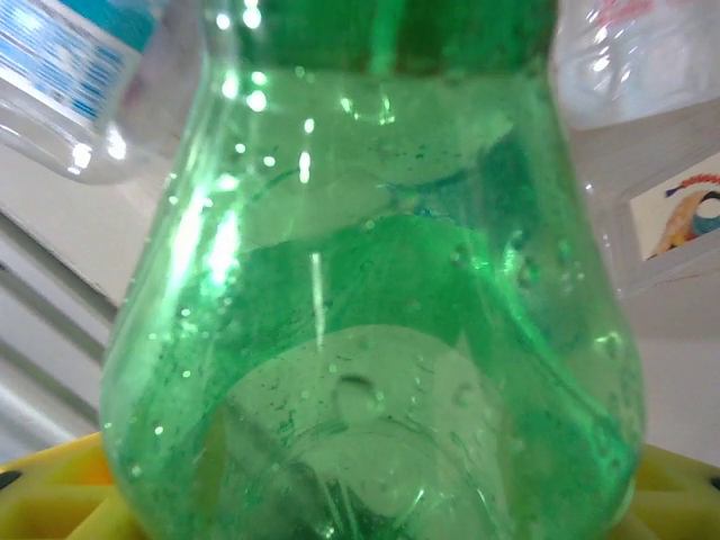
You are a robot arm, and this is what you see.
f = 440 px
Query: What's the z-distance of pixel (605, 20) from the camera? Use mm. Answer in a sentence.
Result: The depth of pixel (605, 20) is 144 mm.
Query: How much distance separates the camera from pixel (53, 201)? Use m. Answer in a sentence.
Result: In this image, the depth of pixel (53, 201) is roughly 0.185 m.
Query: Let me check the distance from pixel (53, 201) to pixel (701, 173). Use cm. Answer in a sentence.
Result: The estimated distance from pixel (701, 173) to pixel (53, 201) is 25.4 cm.
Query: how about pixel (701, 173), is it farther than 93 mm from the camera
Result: Yes.
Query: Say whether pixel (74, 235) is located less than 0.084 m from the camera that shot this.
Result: No.
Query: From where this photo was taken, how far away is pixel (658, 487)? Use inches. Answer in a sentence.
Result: From the lens, pixel (658, 487) is about 2.6 in away.
